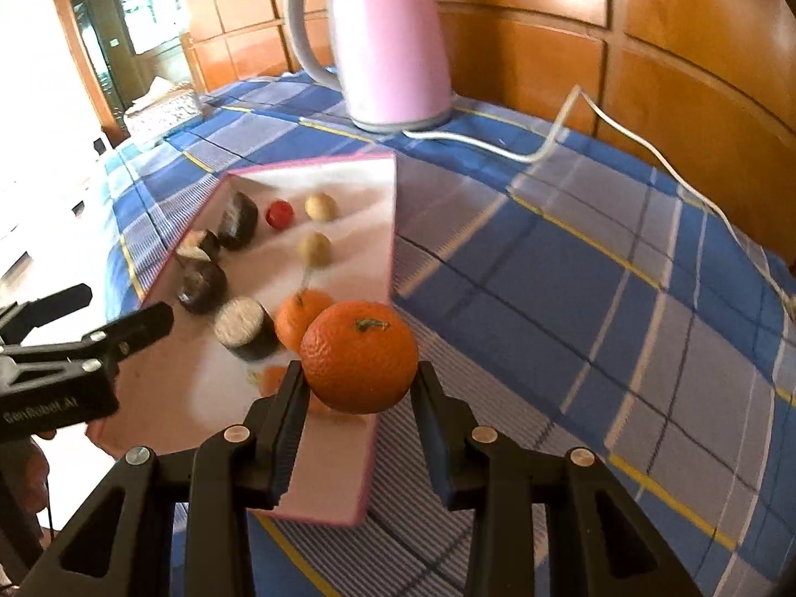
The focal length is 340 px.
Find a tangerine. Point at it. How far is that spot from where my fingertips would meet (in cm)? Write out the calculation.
Where the fingertips would meet: pixel (362, 372), depth: about 12.9 cm
Tangerine: pixel (360, 358), depth: about 9.8 cm
Ahead = object depth - fingertip depth = 9.8 - 12.9 = -3.1 cm
Right of the fingertips: about -0.1 cm
Down from the fingertips: about -1.3 cm
Total distance = sqrt(ahead^2 + right^2 + down^2) = sqrt((-3.1)^2 + (-0.1)^2 + (-1.3)^2) = 3.4 cm
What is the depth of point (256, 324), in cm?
19.4
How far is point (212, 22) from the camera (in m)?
0.869
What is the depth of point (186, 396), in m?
0.197
